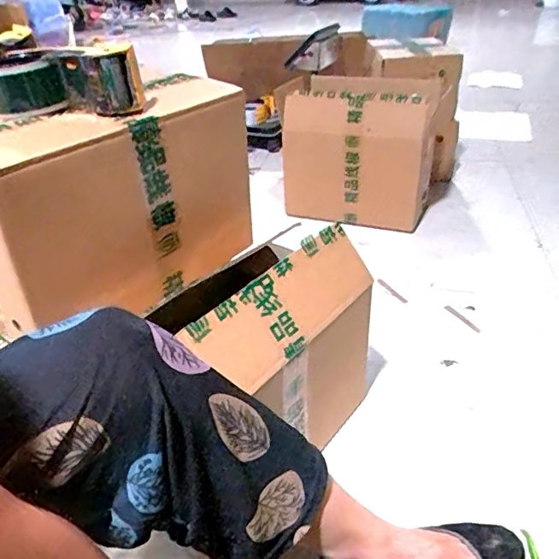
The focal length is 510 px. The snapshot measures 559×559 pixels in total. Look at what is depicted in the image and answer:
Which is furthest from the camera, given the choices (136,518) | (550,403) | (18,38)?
(550,403)

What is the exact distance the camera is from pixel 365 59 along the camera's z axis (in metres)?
1.669

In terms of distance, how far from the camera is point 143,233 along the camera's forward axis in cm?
61.0

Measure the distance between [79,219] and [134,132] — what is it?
11.2 centimetres

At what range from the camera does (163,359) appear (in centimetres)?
35.6

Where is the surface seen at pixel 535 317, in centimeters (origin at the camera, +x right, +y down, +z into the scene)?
(50.3, 7.5, 101.1)

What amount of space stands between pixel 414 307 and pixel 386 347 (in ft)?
0.416

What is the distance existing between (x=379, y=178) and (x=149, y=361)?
1.023 meters

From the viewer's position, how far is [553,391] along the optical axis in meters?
0.964

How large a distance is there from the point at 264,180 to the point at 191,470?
1304 millimetres

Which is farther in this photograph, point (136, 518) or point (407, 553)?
point (407, 553)

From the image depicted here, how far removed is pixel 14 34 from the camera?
67.5cm

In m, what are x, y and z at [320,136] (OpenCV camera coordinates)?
(0.104, -0.358, 1.287)

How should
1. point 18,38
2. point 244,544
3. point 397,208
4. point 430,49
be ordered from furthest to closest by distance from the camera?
point 430,49
point 397,208
point 18,38
point 244,544

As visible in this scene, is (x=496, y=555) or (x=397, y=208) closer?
(x=496, y=555)

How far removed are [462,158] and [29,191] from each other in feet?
5.650

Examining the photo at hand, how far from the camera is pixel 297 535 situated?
458mm

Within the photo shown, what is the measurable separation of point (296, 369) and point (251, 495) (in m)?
0.201

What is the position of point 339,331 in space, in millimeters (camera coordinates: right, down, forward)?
(93, 80, 798)

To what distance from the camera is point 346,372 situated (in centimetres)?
82.8

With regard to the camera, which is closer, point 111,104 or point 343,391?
point 111,104

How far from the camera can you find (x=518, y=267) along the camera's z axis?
4.003ft

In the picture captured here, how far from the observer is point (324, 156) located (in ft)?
4.276
